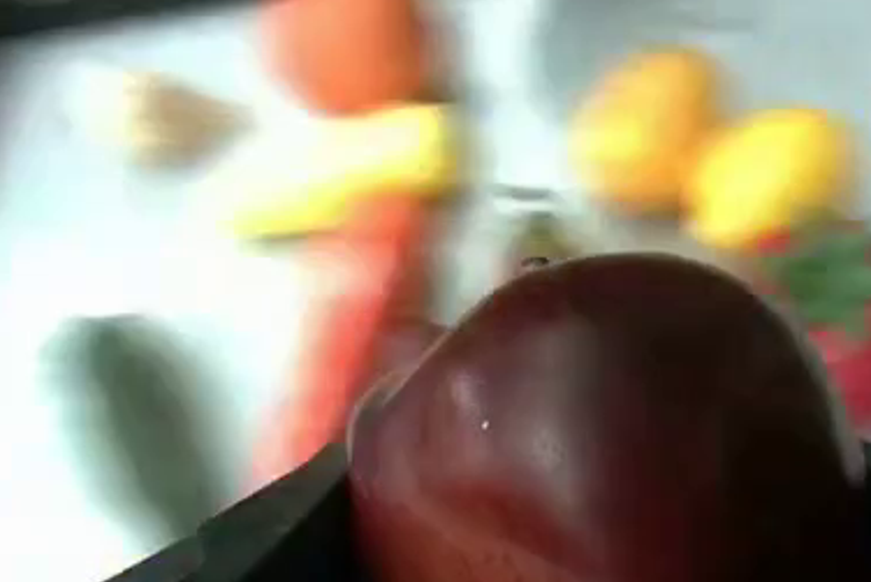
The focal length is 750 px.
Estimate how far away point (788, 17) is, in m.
0.34
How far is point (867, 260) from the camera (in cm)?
20.8
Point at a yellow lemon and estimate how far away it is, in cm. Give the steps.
Location: (774, 168)
Endpoints: (691, 206), (852, 140)
Size in the image = sqrt((852 - 691)^2 + (206 - 140)^2) = 174 px
Physical size: about 5.7 cm
Distance from the camera = focal length * physical size / size in the image = 750 * 5.7 / 174 = 24.6 cm
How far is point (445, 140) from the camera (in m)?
0.30
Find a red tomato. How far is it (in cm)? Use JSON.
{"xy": [837, 272], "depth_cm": 20.9}
